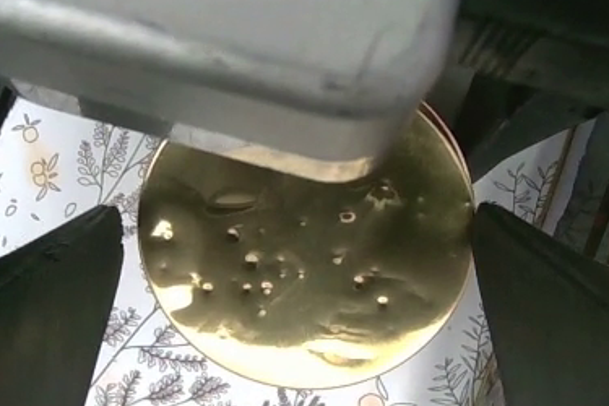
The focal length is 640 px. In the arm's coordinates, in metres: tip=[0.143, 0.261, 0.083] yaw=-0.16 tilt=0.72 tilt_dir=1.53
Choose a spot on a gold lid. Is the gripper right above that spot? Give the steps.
Gold lid: pixel (307, 285)
Going straight down, the gripper lands at: (298, 216)
Gap right in the picture ≈ 0.003 m
Gap up in the picture ≈ -0.017 m
Picture right, in the arm's axes = (cos(yaw), sin(yaw)) = (cos(-0.16), sin(-0.16)) = (0.987, -0.159)
Picture up, in the arm's axes = (-sin(yaw), cos(yaw)) = (0.159, 0.987)
Move = gap right · picture right + gap up · picture up = 0.003 · (0.987, -0.159) + (-0.017) · (0.159, 0.987) = (0.000, -0.017) m
Target = tip + move = (0.143, 0.261) + (0.000, -0.017) = (0.143, 0.244) m
Distance to move = √(0.000² + (-0.017)²) = 0.017 m
Lined up (within 0.02 m)? 0.017 < 0.02, so yes
